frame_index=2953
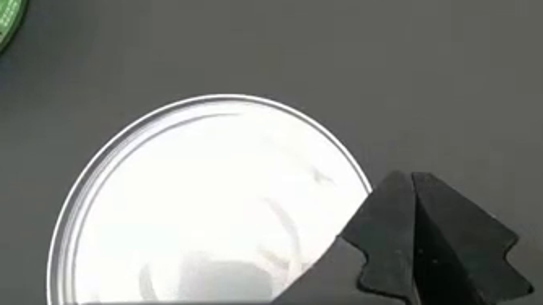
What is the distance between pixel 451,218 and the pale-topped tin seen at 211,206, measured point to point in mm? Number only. 75
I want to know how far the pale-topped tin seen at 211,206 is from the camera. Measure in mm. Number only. 141
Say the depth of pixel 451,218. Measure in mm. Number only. 80
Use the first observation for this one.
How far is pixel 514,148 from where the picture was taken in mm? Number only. 190
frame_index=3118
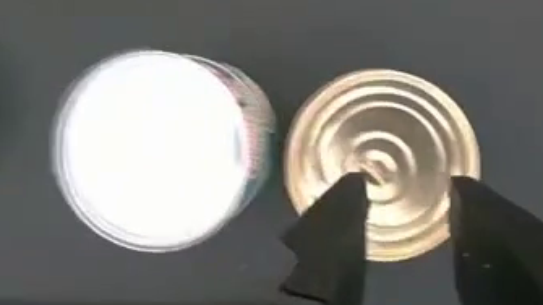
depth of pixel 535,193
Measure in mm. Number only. 261
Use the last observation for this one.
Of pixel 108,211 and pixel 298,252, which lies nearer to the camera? pixel 298,252
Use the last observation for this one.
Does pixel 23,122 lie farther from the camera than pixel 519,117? yep
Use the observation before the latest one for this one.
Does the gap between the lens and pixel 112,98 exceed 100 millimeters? yep
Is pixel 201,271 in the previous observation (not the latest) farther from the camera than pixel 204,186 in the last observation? nope
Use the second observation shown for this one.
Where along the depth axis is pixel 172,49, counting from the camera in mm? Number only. 294
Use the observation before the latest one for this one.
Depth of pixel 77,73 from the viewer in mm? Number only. 228
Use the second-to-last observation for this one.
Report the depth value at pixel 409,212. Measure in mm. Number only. 84
